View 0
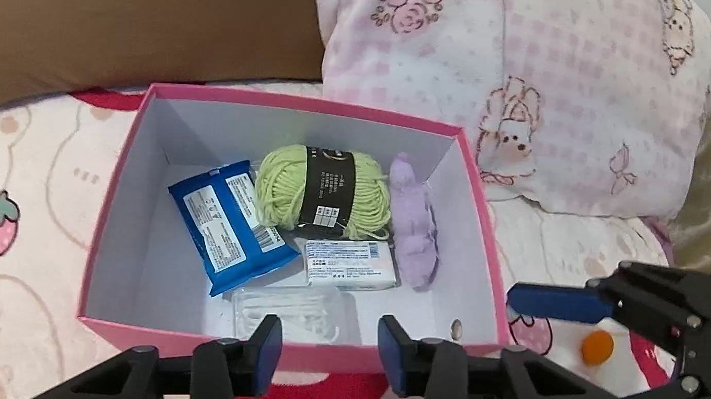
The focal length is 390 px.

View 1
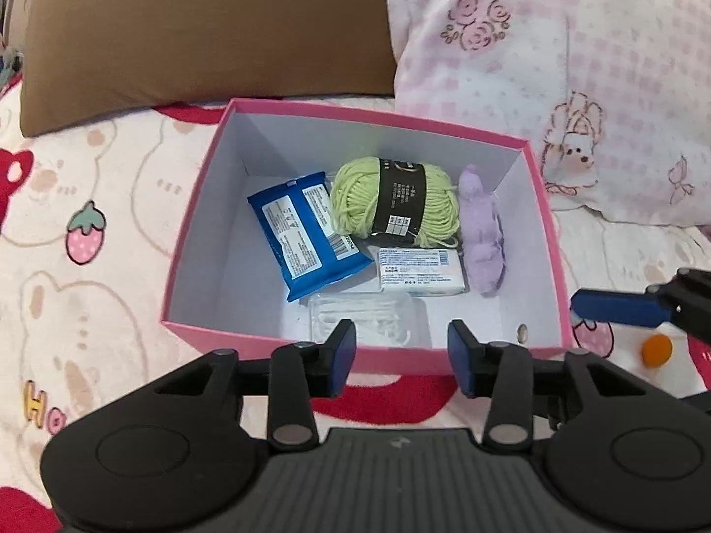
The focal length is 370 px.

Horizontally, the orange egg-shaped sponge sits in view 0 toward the right.
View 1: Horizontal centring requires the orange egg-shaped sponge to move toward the left.
